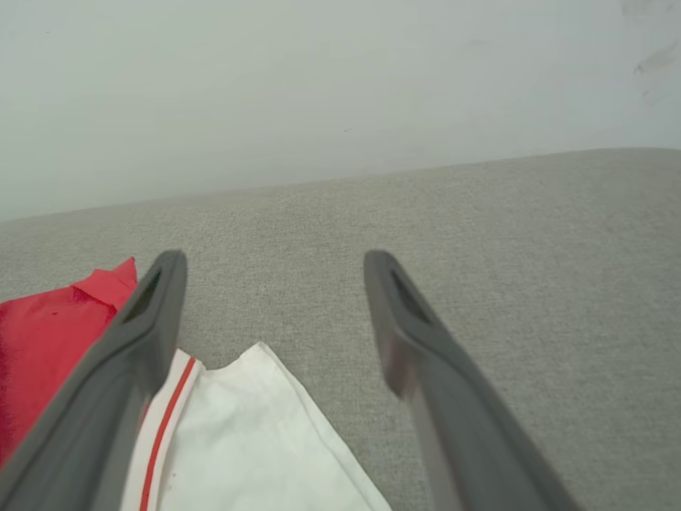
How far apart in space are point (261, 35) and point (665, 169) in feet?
1.468

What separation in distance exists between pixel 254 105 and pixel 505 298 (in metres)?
0.431

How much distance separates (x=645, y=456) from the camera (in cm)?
22.6

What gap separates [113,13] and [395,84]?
0.373 metres

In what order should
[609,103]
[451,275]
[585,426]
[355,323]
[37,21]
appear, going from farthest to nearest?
[609,103], [37,21], [451,275], [355,323], [585,426]

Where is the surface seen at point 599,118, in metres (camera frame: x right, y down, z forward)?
(0.335, -0.180, 0.625)

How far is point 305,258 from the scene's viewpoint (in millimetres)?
350

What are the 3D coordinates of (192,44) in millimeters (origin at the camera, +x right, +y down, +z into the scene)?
(-188, -272, 540)

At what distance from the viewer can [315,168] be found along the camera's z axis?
2.145 ft

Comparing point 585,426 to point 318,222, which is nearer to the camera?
point 585,426

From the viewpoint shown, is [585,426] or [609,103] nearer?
[585,426]

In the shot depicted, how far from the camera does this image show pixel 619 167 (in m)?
0.445

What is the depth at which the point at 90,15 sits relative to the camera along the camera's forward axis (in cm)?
51.0

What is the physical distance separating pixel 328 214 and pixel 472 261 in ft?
0.432

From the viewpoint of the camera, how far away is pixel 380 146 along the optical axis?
63.7 centimetres

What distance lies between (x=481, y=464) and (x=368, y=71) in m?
0.572

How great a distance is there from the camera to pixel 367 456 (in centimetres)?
22.7

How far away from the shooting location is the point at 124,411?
0.067m

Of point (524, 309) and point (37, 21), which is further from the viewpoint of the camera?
point (37, 21)

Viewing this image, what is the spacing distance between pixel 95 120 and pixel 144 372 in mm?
644

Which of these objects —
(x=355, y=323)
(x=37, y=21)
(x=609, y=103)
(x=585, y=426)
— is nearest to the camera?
(x=585, y=426)

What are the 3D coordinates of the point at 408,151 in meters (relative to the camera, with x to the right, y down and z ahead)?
(0.094, -0.147, 0.644)

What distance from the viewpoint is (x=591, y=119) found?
0.626 metres
